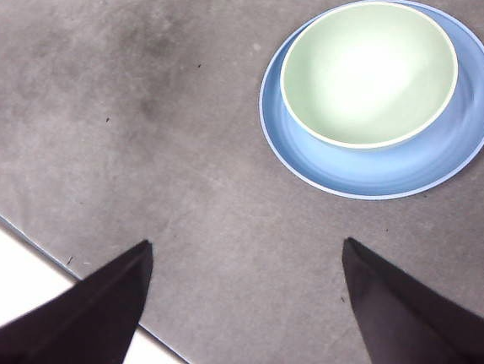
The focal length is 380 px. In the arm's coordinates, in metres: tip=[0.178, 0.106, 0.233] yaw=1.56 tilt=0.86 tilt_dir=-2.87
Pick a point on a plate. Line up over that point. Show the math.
Plate: pixel (375, 174)
Going straight down, the gripper lands at: (328, 307)
Offset right in the picture ≈ 0.051 m
Offset up in the picture ≈ 0.108 m
Picture right, in the arm's axes = (cos(yaw), sin(yaw)) = (cos(1.56), sin(1.56)) = (0.011, 1.000)
Picture up, in the arm's axes = (-sin(yaw), cos(yaw)) = (-1.000, 0.011)
Move = offset right * picture right + offset up * picture up = 0.051 * (0.011, 1.000) + 0.108 * (-1.000, 0.011) = (-0.107, 0.052) m
Target = tip + move = (0.178, 0.106) + (-0.107, 0.052) = (0.071, 0.158) m
Length of the move = sqrt((-0.107)^2 + 0.052^2) = 0.119 m
Lined up to begin with (within 0.02 m)? 0.119 >= 0.02, so no
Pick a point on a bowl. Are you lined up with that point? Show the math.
Bowl: pixel (368, 73)
Going straight down, the gripper lands at: (328, 307)
Offset right in the picture ≈ 0.058 m
Offset up in the picture ≈ 0.215 m
Picture right, in the arm's axes = (cos(yaw), sin(yaw)) = (cos(1.56), sin(1.56)) = (0.011, 1.000)
Picture up, in the arm's axes = (-sin(yaw), cos(yaw)) = (-1.000, 0.011)
Move = offset right * picture right + offset up * picture up = 0.058 * (0.011, 1.000) + 0.215 * (-1.000, 0.011) = (-0.214, 0.060) m
Target = tip + move = (0.178, 0.106) + (-0.214, 0.060) = (-0.036, 0.166) m
Length of the move = sqrt((-0.214)^2 + 0.060^2) = 0.222 m
Lined up (within 0.02 m)? 0.222 >= 0.02, so no
